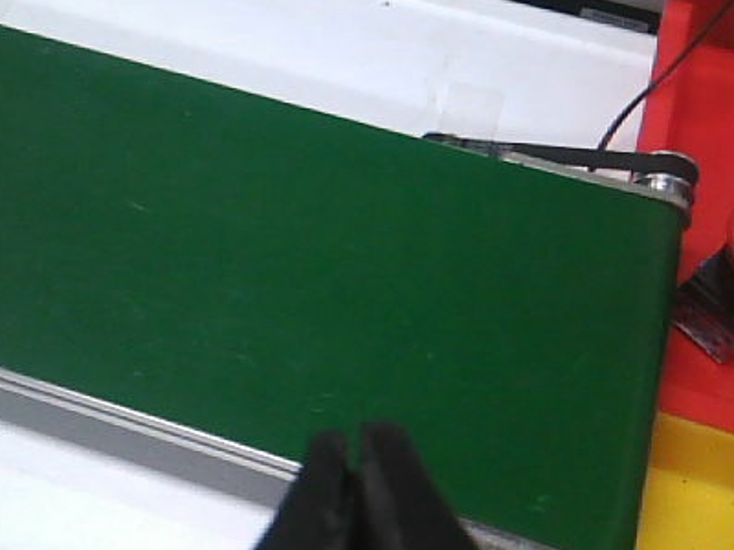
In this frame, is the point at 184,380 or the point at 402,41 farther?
the point at 402,41

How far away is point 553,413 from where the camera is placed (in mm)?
320

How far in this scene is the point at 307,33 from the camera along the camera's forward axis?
1.627ft

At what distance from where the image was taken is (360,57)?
1.602ft

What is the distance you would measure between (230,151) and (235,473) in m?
0.13

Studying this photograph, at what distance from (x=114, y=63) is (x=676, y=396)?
27.2cm

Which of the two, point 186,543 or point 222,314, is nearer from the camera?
point 222,314

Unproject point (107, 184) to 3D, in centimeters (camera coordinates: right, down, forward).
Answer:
(-10.4, -3.6, 36.0)

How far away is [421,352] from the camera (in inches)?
12.99

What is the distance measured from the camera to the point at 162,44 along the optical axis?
48.7 centimetres

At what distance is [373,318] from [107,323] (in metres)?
0.10

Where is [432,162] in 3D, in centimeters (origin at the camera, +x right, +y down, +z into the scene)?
(2.7, -4.6, 37.0)

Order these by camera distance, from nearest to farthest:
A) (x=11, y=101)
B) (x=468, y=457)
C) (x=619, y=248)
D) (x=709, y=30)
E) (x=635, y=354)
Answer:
1. (x=468, y=457)
2. (x=635, y=354)
3. (x=619, y=248)
4. (x=11, y=101)
5. (x=709, y=30)

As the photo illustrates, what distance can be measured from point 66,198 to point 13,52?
0.271ft

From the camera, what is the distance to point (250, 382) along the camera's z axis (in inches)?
12.66

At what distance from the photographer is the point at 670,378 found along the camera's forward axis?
1.308ft

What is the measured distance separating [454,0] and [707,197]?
0.18m

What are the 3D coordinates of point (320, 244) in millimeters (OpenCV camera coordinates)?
(-18, -12, 350)

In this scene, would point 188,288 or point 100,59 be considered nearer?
point 188,288

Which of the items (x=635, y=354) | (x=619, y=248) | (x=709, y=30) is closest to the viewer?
(x=635, y=354)

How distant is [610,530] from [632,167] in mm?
151

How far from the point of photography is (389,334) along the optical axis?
333 millimetres

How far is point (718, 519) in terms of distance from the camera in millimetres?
372
